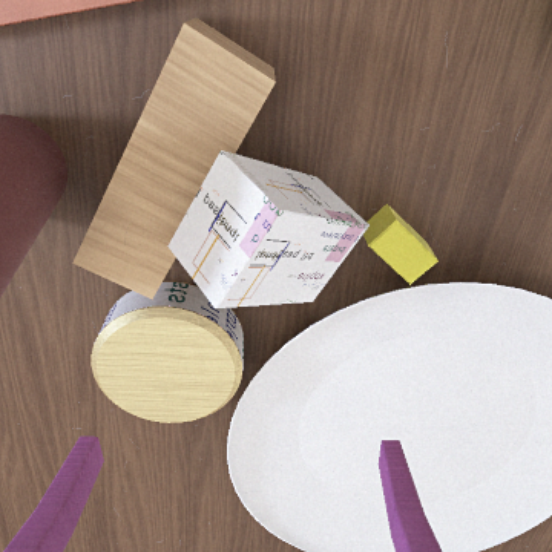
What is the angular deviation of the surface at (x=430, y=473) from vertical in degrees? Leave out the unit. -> 90
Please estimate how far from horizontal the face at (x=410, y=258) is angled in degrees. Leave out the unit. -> 0
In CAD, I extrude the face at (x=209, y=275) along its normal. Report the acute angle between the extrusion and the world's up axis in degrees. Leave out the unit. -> 49
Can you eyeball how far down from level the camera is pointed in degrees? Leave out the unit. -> 60
